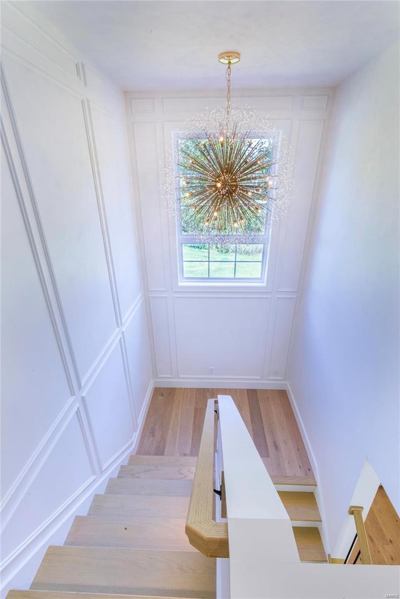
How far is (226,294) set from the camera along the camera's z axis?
135 inches

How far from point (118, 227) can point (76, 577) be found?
232 cm

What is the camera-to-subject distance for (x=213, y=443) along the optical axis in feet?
4.39

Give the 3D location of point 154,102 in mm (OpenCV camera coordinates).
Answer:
(-431, -1850, 2646)

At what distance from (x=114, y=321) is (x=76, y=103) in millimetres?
1590

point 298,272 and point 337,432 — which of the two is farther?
point 298,272

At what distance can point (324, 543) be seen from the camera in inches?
91.8

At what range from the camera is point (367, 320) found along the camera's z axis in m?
1.86

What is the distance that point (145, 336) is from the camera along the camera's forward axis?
355 cm

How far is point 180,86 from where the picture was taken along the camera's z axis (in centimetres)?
249

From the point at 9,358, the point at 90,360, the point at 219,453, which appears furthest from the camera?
the point at 90,360

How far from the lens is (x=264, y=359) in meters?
3.81

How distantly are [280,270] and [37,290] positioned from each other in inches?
102

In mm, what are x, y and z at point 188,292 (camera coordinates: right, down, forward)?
(-141, -80, 3447)

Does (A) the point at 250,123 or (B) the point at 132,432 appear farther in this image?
(B) the point at 132,432

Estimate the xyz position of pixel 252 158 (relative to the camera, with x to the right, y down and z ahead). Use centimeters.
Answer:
(33, -88, 176)

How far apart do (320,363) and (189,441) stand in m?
1.75

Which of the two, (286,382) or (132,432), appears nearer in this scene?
(132,432)

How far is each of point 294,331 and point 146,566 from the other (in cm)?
281

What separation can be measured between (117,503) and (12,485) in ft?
3.50

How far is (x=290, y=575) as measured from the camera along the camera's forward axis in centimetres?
49

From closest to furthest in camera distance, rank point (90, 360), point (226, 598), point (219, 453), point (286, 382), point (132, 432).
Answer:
1. point (226, 598)
2. point (219, 453)
3. point (90, 360)
4. point (132, 432)
5. point (286, 382)

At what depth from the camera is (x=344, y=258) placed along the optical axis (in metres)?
2.28
